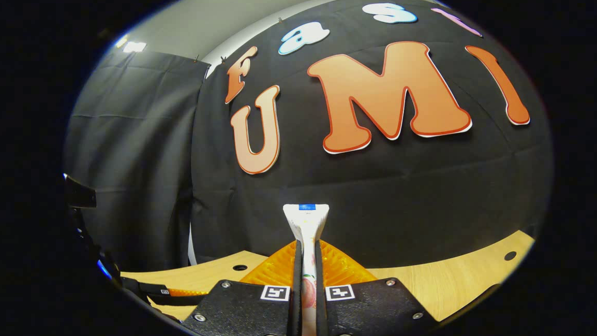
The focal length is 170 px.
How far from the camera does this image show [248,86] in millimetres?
596

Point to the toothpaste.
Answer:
(307, 221)

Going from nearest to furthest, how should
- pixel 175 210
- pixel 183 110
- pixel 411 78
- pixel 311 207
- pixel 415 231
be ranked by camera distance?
pixel 311 207
pixel 411 78
pixel 415 231
pixel 175 210
pixel 183 110

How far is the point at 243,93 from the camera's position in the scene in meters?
0.61

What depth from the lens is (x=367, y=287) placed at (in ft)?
0.18

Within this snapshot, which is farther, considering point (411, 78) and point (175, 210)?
point (175, 210)

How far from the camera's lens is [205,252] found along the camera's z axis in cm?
60.5

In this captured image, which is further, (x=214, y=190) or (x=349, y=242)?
(x=214, y=190)

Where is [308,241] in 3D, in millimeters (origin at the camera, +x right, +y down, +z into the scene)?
(8, 71, 129)

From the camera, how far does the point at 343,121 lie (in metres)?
0.36

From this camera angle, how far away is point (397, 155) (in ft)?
0.98

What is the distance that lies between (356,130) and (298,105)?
187 mm

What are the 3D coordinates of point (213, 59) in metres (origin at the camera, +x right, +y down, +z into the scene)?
(-0.661, -0.937, 0.866)

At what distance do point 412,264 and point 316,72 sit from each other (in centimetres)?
64.1

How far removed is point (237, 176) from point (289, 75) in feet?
1.50

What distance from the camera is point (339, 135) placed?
0.37 meters

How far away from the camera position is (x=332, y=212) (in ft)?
1.30

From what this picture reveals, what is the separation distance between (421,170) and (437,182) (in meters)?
0.05
